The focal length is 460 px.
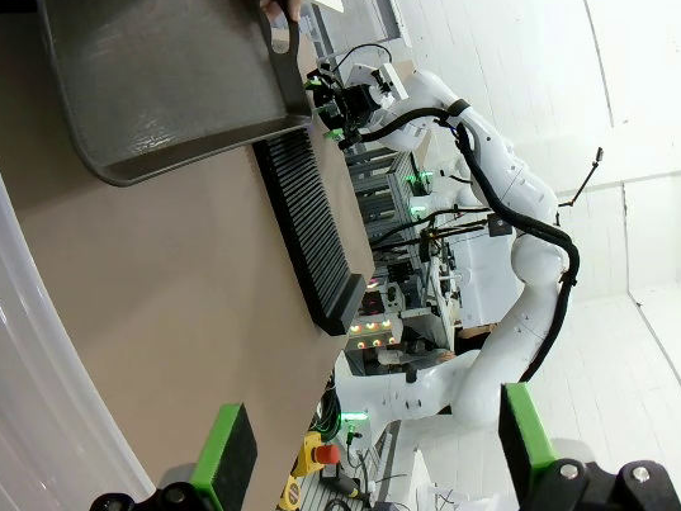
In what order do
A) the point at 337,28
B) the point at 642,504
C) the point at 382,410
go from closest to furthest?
the point at 642,504 → the point at 382,410 → the point at 337,28

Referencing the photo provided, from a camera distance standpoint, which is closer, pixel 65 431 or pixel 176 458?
pixel 65 431

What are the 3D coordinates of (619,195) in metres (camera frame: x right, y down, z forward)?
(2.804, -0.630, 4.026)

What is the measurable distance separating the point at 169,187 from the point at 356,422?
747mm

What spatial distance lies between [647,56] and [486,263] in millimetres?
2817

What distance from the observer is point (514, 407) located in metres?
0.123

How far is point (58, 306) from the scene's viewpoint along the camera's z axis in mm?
298

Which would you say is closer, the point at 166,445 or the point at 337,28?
the point at 166,445

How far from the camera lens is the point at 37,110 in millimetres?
298

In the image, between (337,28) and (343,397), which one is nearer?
(343,397)

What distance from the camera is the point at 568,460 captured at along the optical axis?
0.305 feet

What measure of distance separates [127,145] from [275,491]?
434 mm

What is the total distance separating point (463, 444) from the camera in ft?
11.767

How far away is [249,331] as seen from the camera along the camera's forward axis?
55.2 cm

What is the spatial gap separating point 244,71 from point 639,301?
4.993 m

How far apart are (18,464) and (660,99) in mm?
4907

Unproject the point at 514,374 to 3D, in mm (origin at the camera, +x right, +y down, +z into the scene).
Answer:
(358, 245, 881)

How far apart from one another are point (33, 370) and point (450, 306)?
2797 millimetres

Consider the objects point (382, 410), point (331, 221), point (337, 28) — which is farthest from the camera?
point (337, 28)

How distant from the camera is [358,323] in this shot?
3.109 m

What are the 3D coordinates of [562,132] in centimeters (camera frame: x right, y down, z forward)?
(208.5, -118.6, 390.1)

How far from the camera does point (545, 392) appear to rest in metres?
3.665

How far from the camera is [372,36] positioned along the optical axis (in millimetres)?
3656
